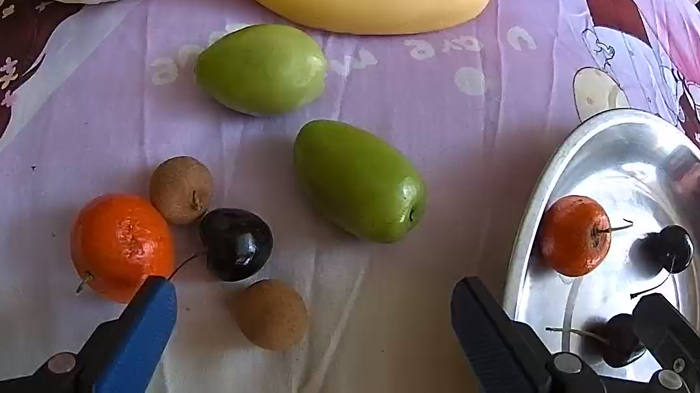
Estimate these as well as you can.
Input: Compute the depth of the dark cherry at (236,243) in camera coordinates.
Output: about 140 mm
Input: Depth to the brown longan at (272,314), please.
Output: about 132 mm
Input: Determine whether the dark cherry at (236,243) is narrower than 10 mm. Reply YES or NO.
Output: NO
